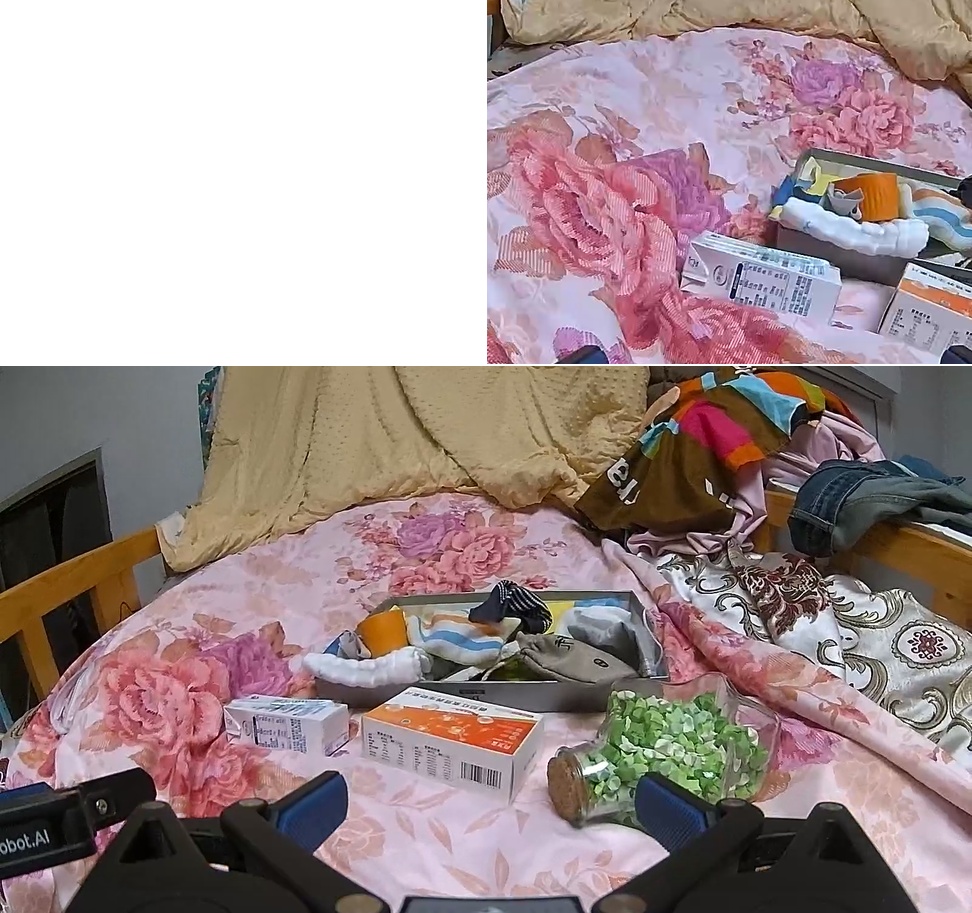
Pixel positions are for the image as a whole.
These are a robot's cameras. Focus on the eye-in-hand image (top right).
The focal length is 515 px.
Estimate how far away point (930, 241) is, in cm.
45.7
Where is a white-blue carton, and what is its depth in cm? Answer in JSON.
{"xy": [762, 283], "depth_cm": 36.6}
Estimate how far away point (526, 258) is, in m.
0.250
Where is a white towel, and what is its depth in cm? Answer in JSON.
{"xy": [857, 228], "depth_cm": 41.4}
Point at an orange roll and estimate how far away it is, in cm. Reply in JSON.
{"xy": [871, 193], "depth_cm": 43.9}
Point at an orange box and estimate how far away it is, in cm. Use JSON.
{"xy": [967, 324], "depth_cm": 34.3}
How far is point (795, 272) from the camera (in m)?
0.364
